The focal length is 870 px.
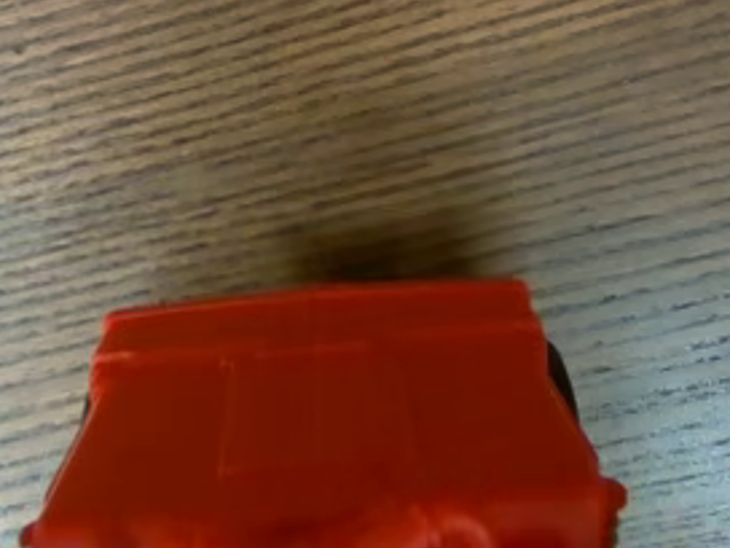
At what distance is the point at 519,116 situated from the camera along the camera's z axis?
0.406 ft

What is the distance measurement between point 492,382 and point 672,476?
7.6 centimetres

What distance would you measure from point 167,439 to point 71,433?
0.07m

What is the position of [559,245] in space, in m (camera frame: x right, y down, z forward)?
(0.029, -0.004, 0.130)

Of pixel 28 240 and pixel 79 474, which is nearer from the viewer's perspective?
pixel 79 474

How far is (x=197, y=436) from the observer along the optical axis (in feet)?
0.25

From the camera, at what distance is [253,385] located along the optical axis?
8.4 cm

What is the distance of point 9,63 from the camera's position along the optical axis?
4.62 inches

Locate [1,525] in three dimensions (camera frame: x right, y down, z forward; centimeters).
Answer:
(-5.9, 4.1, 13.9)

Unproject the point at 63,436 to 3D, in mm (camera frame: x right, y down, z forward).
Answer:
(-47, 25, 135)

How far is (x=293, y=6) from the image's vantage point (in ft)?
0.39

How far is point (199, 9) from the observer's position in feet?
0.38

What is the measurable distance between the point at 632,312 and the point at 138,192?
0.08 m

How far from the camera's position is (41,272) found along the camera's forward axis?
0.13 metres

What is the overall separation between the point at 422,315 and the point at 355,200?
1.34 inches

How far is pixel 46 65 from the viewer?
118mm

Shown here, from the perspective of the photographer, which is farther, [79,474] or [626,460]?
[626,460]

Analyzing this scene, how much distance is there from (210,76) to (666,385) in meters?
0.08

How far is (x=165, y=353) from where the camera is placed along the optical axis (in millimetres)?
92

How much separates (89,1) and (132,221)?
0.03 metres

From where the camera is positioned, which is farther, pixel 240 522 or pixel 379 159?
pixel 379 159
